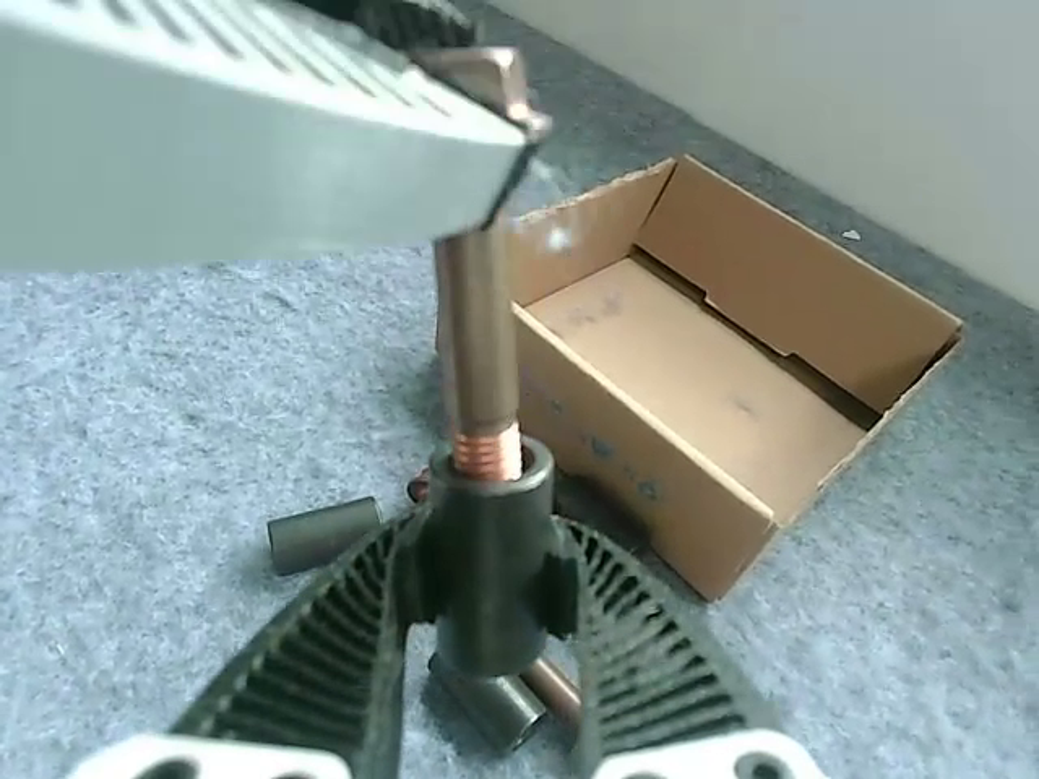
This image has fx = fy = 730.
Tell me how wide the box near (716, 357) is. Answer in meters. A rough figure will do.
0.16 meters.
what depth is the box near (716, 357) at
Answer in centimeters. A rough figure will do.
34 centimeters.
